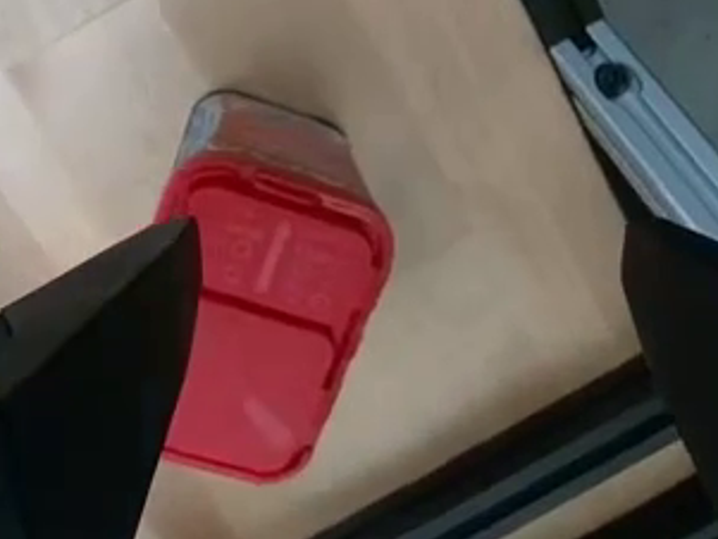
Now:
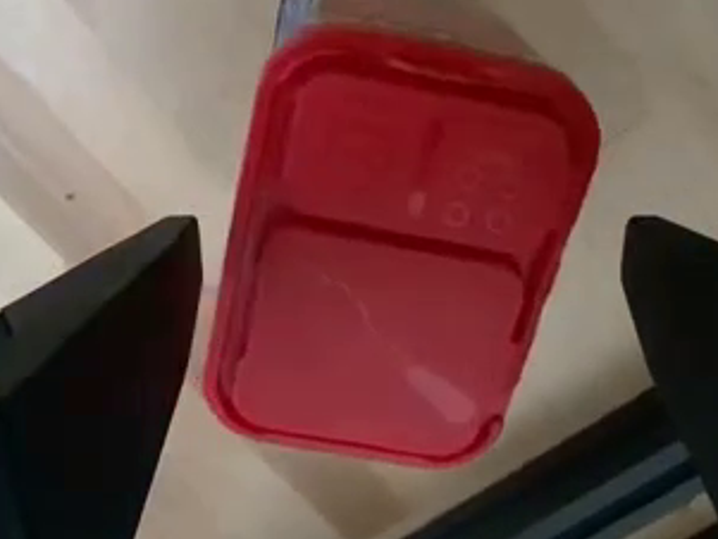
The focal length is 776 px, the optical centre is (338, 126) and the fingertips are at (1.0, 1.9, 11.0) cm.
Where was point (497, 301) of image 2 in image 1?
[314, 358]
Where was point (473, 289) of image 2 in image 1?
[298, 348]
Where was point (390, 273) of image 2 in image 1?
[241, 330]
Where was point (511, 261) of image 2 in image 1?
[328, 330]
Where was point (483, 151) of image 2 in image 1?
[312, 251]
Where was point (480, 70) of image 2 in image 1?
[317, 196]
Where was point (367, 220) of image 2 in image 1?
[232, 291]
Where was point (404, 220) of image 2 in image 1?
[256, 294]
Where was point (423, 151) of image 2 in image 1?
[271, 247]
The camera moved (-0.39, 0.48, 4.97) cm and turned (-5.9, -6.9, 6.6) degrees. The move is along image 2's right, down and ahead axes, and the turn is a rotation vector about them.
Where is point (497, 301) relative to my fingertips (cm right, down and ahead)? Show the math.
Match in image 1: (314, 358)
Lens distortion: small
Corrected for the turn = (314, 358) rotated by (5.9, 6.9, -6.6) degrees = (429, 270)
Parallax in x = 429 − 497 = -68 px
Pixels from centre = 429 − 338 = 91 px
Depth = (focal length × move right − pixels from centre × move ahead) ÷ parallax = (776 × (-0.39) − 91 × 4.97) ÷ (-68) = (-302.64 − 452.27) ÷ (-68) = -754.91 ÷ (-68) = 11.1 cm
Right of the camera = (x − centre x) × depth ÷ focal length = (497 − 338) × 11.1 ÷ 776 = 2.3 cm
Down from the camera = (y − centre y) × depth ÷ focal length = (301 − 126) × 11.1 ÷ 776 = 2.5 cm
From the fingertips = (right, down, depth) − fingertips = (2.3, 2.5, 11.1) − (1.0, 1.9, 11.0) = (1.3, 0.6, 0.1) cm
If I closed now, would that point be between the fingertips? yes
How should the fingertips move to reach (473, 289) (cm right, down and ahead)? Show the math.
Match in image 1: (298, 348)
Lens distortion: small
Corrected for the turn = (298, 348) rotated by (5.9, 6.9, -6.6) degrees = (412, 262)
Parallax in x = 412 − 473 = -61 px
Pixels from centre = 412 − 338 = 74 px
Depth = (focal length × move right − pixels from centre × move ahead) ÷ parallax = (776 × (-0.39) − 74 × 4.97) ÷ (-61) = (-302.64 − 367.78) ÷ (-61) = -670.42 ÷ (-61) = 11.0 cm
Right of the camera = (x − centre x) × depth ÷ focal length = (473 − 338) × 11.0 ÷ 776 = 1.9 cm
Down from the camera = (y − centre y) × depth ÷ focal length = (289 − 126) × 11.0 ÷ 776 = 2.3 cm
From the fingertips = (right, down, depth) − fingertips = (1.9, 2.3, 11.0) − (1.0, 1.9, 11.0) = (0.9, 0.4, 0.0) cm
If I closed now, would that point be between the fingertips? yes
